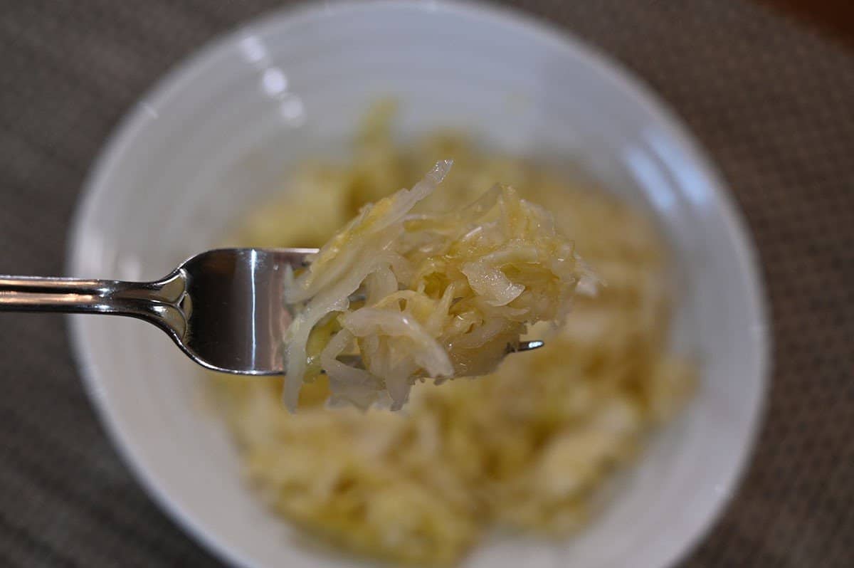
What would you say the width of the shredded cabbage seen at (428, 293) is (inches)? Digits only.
1.5
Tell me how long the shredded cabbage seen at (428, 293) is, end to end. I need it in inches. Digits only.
2.3
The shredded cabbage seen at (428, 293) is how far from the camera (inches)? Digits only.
8.0
